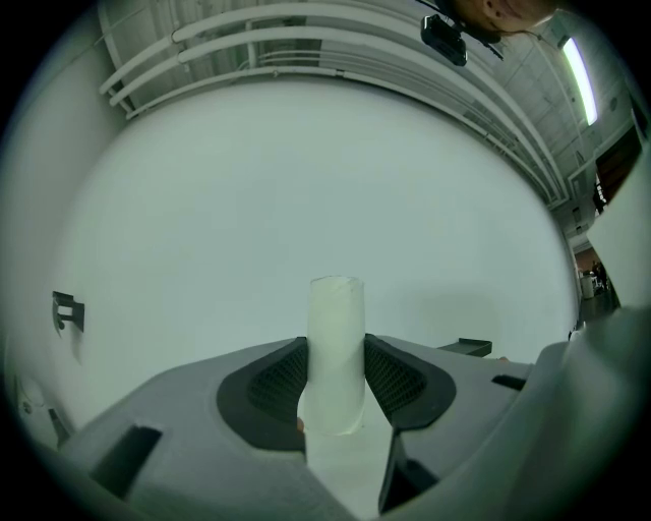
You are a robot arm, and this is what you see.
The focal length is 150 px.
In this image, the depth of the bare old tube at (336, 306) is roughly 11 cm.
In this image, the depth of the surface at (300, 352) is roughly 10 cm.
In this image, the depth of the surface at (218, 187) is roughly 31 cm.
